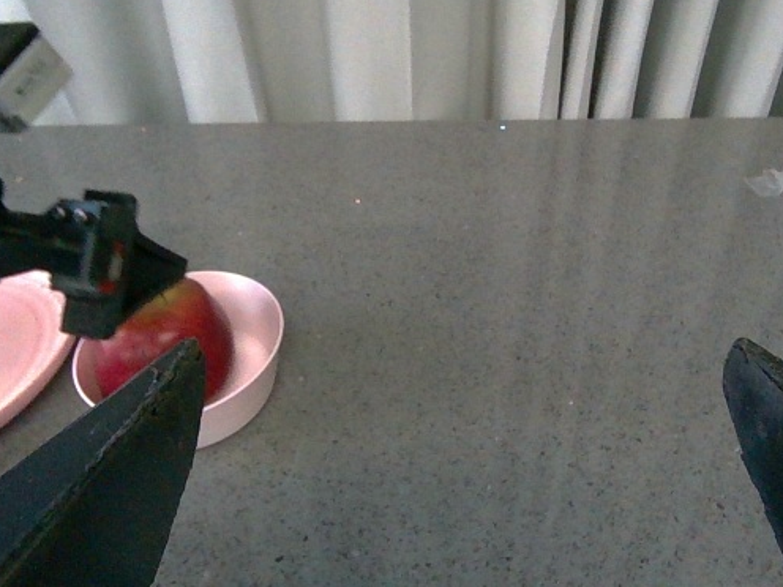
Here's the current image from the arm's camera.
the apple depth estimate: 35.5 centimetres
jaw tips to the bowl near [251, 310] forward along the approach axis: 25.3 centimetres
left/right shift for the apple: left 13.9 centimetres
side offset from the fingertips to the bowl near [251, 310]: left 11.5 centimetres
